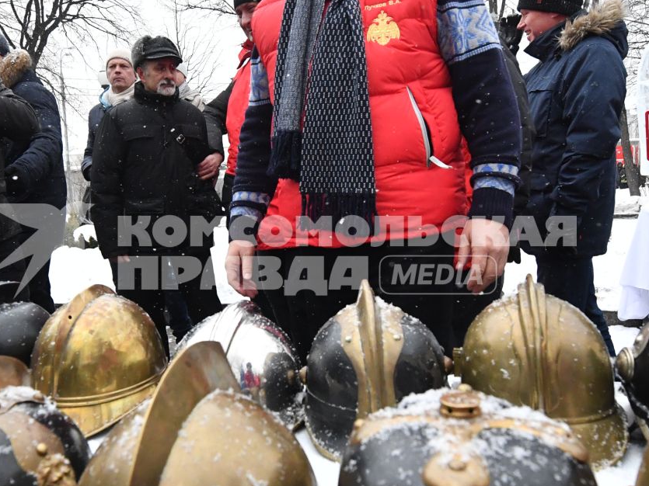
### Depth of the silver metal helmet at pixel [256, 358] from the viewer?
133.7 cm

